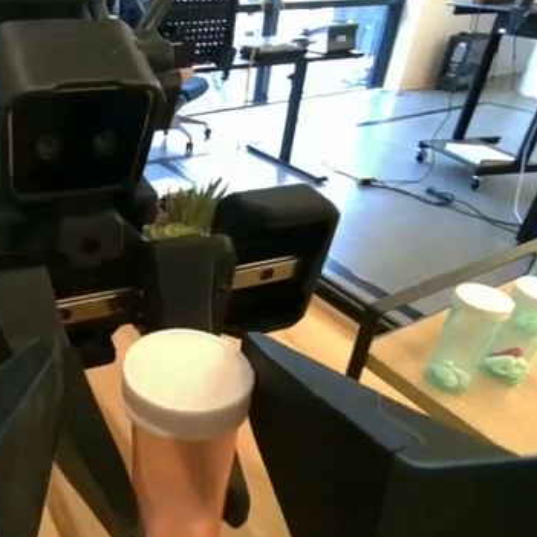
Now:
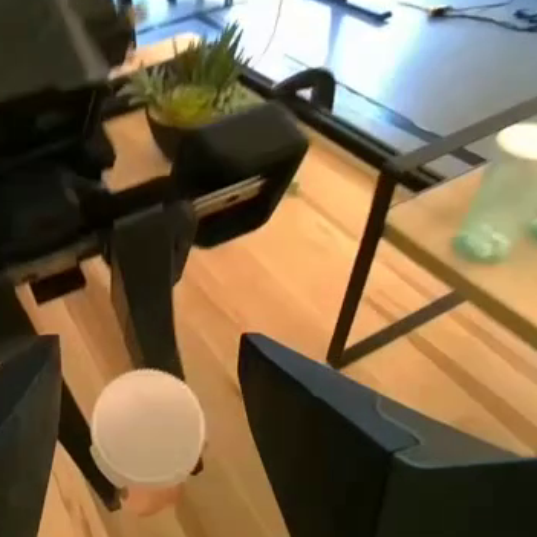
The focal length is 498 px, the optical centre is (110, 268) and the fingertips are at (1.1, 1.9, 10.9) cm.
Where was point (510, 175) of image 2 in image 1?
[465, 321]
